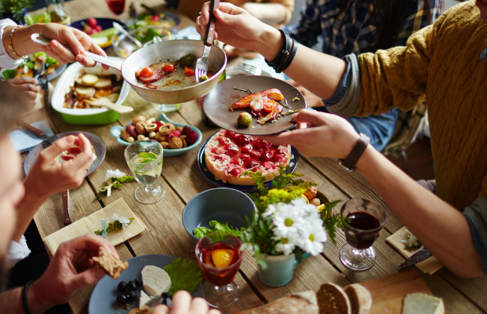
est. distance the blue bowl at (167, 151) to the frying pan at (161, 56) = 0.23 m
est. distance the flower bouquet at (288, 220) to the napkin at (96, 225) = 0.48 m
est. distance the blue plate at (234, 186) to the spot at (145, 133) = 0.30 m
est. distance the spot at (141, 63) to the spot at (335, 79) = 0.50 m
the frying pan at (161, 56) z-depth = 1.24 m
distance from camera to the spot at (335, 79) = 1.33 m
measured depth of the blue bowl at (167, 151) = 1.28 m
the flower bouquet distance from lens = 0.88 m
